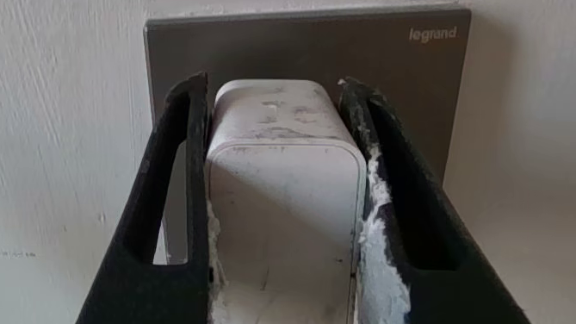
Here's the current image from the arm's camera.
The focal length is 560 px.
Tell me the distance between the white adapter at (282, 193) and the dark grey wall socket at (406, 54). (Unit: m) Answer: About 0.073 m
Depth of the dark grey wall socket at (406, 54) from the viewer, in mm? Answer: About 152 mm
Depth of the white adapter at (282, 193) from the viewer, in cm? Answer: About 9.6 cm
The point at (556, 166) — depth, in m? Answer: About 0.186 m
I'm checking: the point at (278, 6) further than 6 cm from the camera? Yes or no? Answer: Yes
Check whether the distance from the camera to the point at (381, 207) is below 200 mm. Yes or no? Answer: Yes
